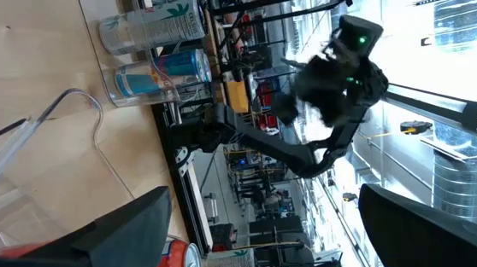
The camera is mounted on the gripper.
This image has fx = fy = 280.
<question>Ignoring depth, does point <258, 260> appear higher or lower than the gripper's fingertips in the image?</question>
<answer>lower</answer>
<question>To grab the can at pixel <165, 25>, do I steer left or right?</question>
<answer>left</answer>
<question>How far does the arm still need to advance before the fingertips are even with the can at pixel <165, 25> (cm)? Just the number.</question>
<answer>29.8</answer>
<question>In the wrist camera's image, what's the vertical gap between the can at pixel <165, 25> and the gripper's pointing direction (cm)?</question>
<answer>up 8.6</answer>
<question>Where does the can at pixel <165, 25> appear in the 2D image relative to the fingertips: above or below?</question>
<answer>above</answer>
